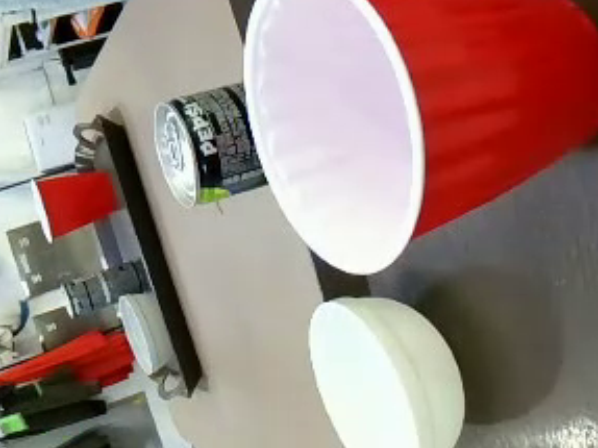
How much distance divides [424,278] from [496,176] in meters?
0.20

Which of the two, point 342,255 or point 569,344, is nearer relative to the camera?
point 342,255

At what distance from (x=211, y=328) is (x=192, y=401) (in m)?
0.26

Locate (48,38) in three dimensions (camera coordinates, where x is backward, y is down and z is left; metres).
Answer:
(-3.604, -0.954, 1.244)

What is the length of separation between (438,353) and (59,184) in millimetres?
813

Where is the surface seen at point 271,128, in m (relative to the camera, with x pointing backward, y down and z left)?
(-0.269, -0.034, 0.009)

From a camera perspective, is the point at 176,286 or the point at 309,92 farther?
the point at 176,286

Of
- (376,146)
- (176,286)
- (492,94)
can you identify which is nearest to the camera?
(492,94)

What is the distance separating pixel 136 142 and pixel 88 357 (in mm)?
3577

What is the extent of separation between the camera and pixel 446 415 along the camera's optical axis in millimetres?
361

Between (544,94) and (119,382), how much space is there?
4.55 metres

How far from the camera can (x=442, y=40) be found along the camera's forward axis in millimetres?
201

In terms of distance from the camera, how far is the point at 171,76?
2.305 ft

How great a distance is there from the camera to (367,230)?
0.24 metres

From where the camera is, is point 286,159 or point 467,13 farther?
point 286,159

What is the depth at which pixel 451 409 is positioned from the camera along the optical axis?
36.5 cm

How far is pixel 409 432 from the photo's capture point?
1.164ft

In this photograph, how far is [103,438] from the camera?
4.47 m

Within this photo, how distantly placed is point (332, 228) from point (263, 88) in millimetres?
56

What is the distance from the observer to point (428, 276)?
0.41 meters

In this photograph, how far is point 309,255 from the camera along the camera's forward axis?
0.55m

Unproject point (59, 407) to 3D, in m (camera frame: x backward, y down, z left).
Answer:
(-4.130, 1.053, 1.382)

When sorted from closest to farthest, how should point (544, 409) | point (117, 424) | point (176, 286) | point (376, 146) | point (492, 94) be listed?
point (492, 94), point (376, 146), point (544, 409), point (176, 286), point (117, 424)
